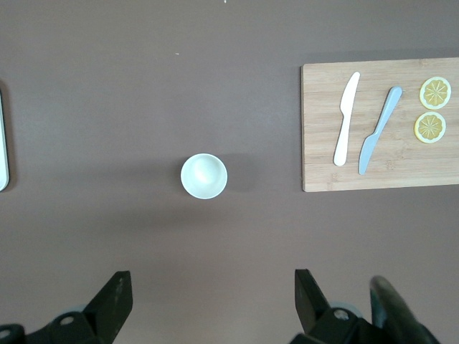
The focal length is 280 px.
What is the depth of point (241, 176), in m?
0.54
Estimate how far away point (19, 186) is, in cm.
53.5
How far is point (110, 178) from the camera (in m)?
0.54
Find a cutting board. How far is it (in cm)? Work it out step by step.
Location: (404, 161)
Edges: (378, 61), (383, 187)
Size in pixels = √((383 − 378)² + (187 − 61)²) = 126 px
Physical size ≈ 23.6 cm
Depth = focal length × physical size ÷ size in pixels = 280 × 23.6 ÷ 126 = 52.4 cm
